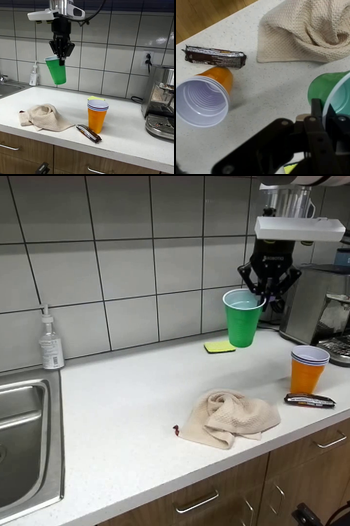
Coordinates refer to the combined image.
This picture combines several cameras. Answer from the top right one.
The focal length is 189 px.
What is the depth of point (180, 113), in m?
0.32
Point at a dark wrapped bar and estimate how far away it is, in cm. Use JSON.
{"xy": [214, 57], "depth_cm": 39.9}
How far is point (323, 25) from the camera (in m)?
0.35
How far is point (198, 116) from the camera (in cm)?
34.1
